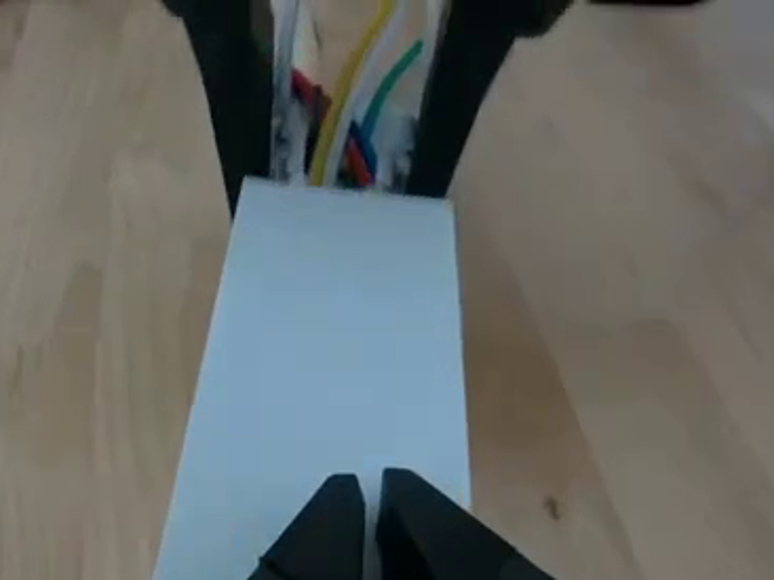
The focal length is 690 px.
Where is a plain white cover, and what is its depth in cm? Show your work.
Pixel: (330, 382)
Edge pixels: (195, 399), (467, 461)
Size in pixels = sqrt((467 - 195)**2 + (461 - 399)**2) = 279 px
Physical size ~ 4.6 cm
Depth = focal length * physical size / size in pixels = 690 * 4.6 / 279 = 11.4 cm
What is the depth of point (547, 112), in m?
0.26
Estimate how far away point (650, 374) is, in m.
0.19
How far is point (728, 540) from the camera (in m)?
0.16
